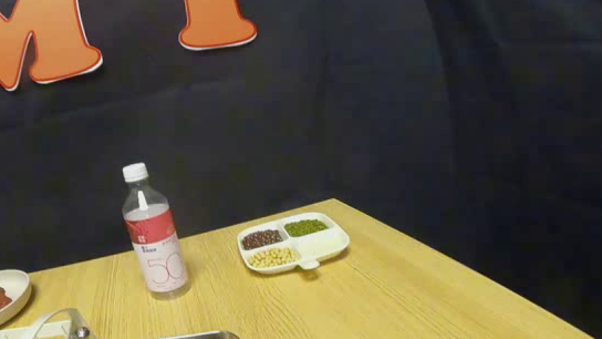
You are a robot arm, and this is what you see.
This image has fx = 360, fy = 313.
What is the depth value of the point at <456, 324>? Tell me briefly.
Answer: Depth: 31.2 cm.
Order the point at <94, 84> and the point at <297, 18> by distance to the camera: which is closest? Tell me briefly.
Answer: The point at <94, 84>.
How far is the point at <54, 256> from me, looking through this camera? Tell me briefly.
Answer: 58.6 cm from the camera.
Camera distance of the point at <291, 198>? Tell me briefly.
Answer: Roughly 75.4 cm.
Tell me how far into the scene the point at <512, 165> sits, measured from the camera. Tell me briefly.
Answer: The depth is 70.2 cm.
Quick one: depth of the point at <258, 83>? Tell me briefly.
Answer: I'd estimate 68.4 cm.
